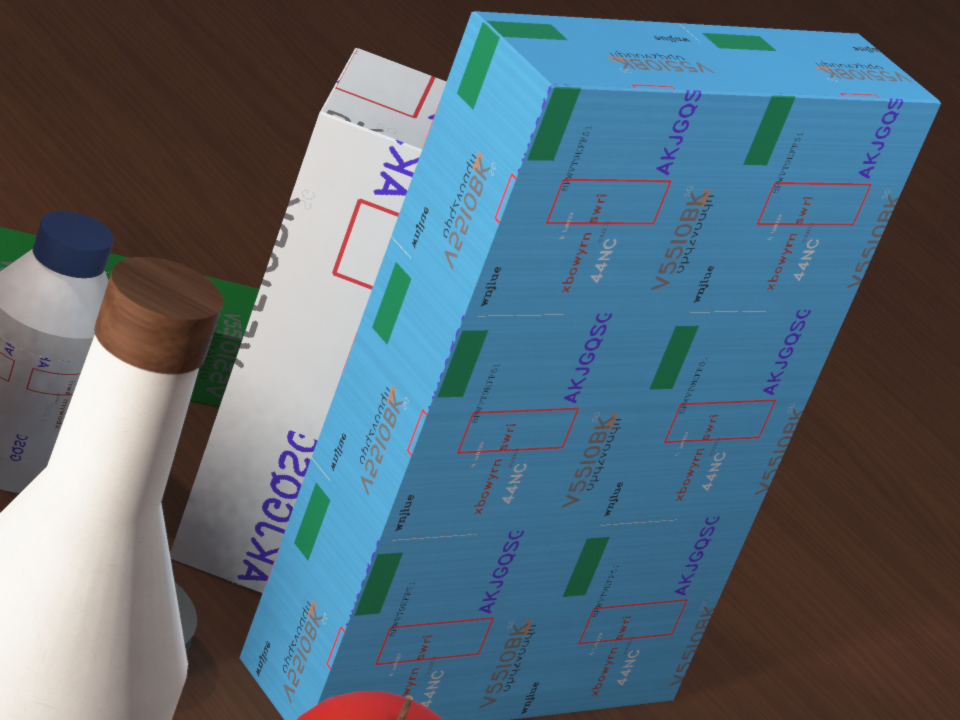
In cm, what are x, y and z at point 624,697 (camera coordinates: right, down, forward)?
(5.9, 13.9, 123.0)

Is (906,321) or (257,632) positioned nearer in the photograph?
(257,632)

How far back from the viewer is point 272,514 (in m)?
1.20

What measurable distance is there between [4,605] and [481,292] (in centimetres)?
29.6

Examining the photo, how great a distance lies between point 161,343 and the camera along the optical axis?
0.77 m

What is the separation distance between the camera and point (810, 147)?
3.586 ft

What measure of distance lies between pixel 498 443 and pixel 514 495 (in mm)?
30

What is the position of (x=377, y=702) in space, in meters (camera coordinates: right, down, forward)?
(-0.036, 0.121, 1.058)

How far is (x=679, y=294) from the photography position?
1.10 m

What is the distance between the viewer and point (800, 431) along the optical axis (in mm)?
1498

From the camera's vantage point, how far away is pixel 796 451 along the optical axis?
1478 millimetres

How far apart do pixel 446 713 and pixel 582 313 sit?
189mm

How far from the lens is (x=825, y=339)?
1.16 meters

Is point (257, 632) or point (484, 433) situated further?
point (257, 632)

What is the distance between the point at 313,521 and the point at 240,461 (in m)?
0.07

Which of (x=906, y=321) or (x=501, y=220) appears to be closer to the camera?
(x=501, y=220)

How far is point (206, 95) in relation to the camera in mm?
1606

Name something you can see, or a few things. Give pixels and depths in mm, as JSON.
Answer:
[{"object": "bottle", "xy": [46, 337], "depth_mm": 1186}]
